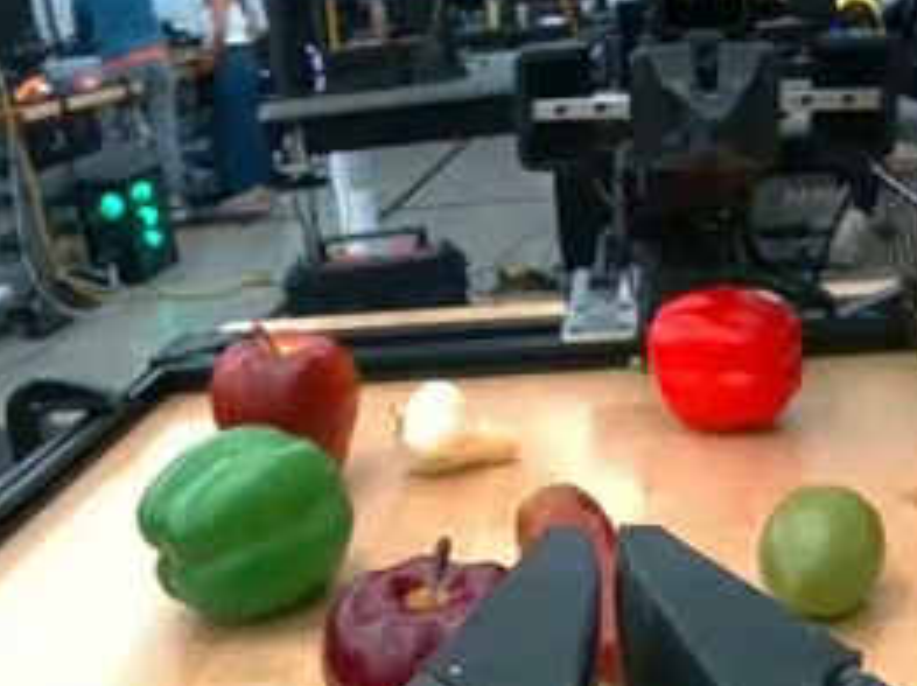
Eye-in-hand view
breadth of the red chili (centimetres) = 8.4
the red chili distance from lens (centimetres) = 63.4
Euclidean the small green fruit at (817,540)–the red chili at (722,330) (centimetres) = 21.5
